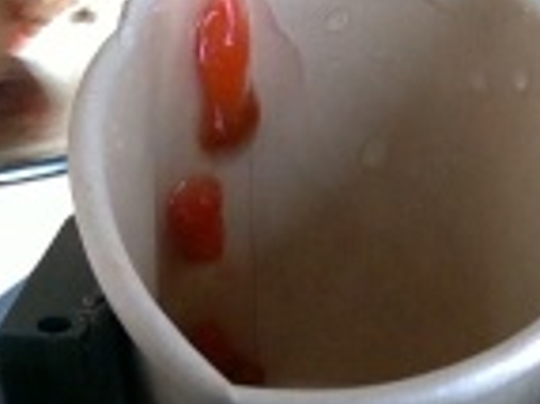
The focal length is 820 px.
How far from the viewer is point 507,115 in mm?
102

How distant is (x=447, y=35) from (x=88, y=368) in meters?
0.063

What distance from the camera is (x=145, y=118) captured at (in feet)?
0.326

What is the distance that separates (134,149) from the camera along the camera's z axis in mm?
97

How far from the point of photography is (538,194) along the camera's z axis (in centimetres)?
9.9

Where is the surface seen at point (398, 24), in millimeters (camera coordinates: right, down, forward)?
(17, -24, 111)

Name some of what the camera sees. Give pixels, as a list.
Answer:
- paper cup (368, 330)

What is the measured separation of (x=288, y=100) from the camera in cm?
12.2

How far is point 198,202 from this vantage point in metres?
0.123

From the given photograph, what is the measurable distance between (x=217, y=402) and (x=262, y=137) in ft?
0.220

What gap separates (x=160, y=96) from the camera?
0.102 m

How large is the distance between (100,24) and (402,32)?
0.100 m

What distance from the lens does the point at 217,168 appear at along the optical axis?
4.87 inches

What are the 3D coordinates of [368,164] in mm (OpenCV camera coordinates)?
(15, -6, 128)
